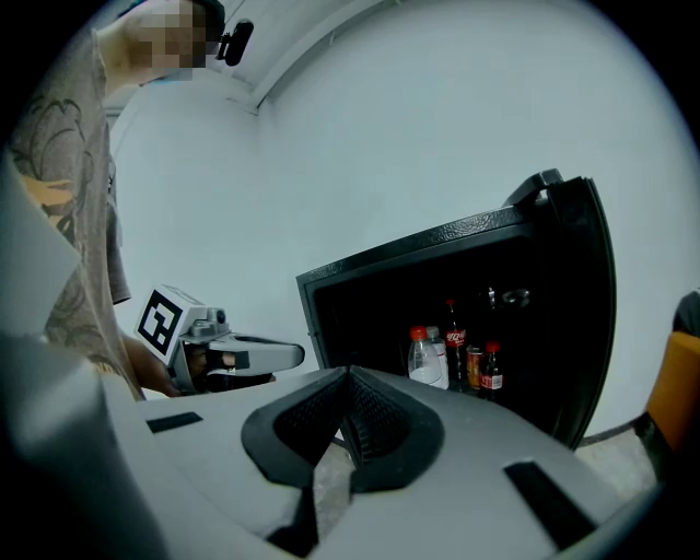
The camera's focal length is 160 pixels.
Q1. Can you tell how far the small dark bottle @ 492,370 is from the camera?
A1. Around 24.7 centimeters

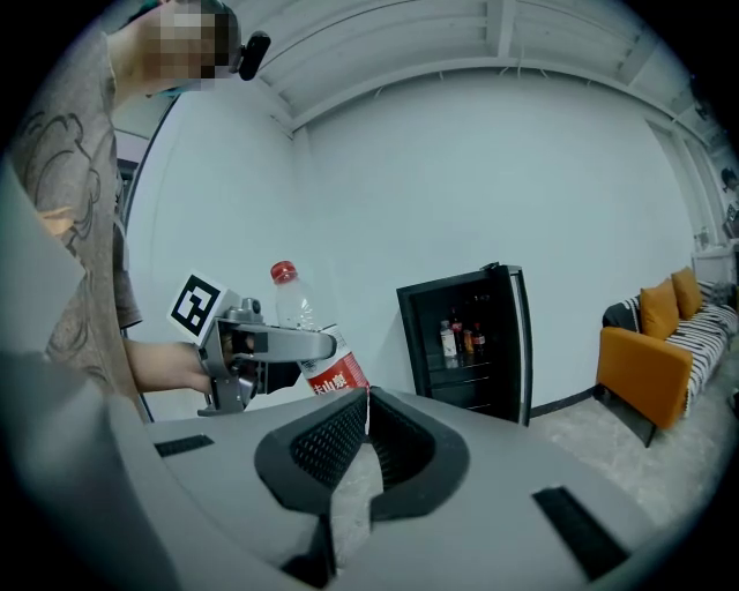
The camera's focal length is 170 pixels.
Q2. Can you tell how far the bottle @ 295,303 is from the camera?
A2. Around 18.7 centimeters

